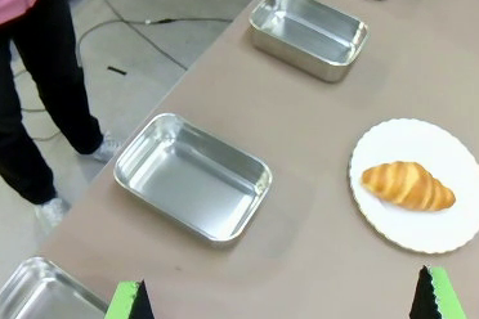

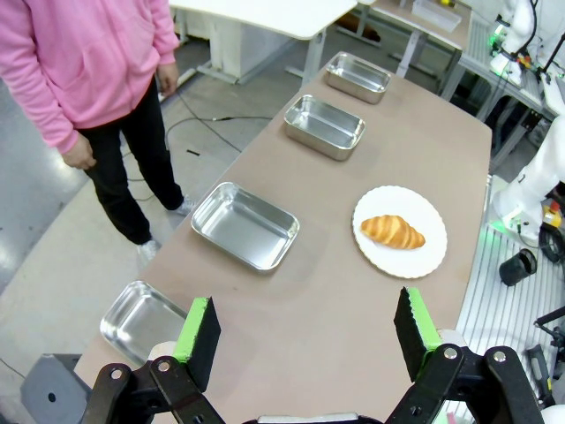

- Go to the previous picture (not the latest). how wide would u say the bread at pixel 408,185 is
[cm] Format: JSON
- {"answer_cm": 6.6}
